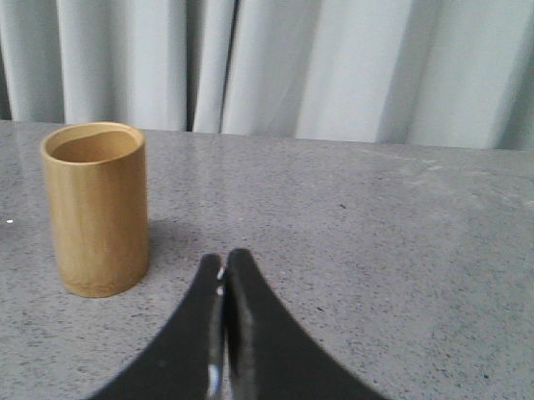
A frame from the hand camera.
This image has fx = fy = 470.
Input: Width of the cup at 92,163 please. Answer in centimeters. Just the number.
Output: 7.4
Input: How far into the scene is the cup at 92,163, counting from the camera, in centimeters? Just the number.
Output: 34.2
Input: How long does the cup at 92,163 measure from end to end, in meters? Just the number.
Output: 0.147
